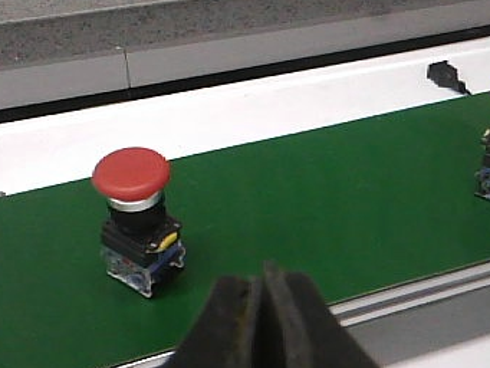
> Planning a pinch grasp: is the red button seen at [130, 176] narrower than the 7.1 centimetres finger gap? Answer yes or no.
yes
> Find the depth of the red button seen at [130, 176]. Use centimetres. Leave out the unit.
34.7
